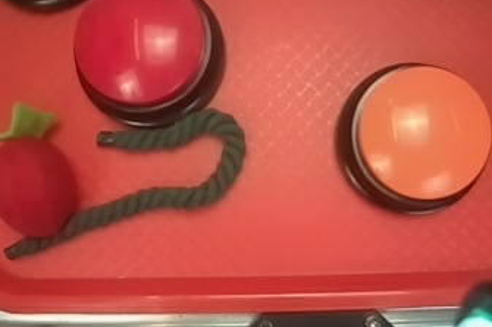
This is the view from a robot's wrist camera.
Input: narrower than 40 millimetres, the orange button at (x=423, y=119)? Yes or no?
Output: No.
